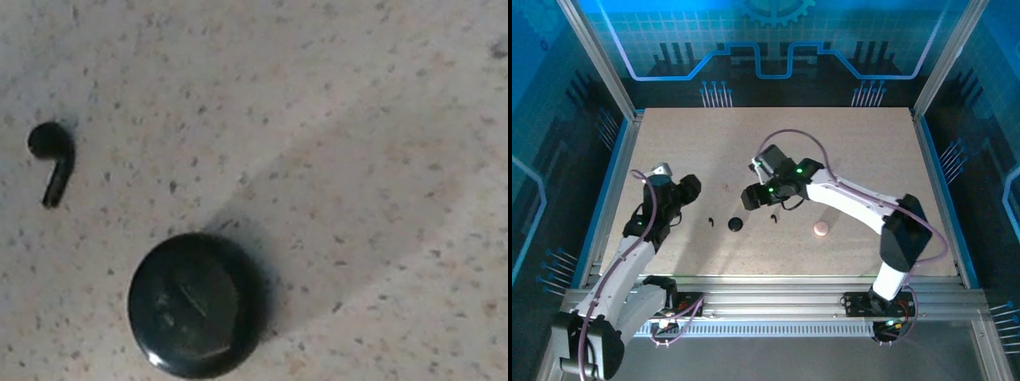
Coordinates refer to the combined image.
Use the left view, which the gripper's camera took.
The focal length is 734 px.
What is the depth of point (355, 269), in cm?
23.7
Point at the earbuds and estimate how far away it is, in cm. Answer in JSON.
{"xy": [48, 146], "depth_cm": 27.5}
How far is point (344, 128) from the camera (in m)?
0.238
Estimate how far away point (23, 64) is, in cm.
28.9
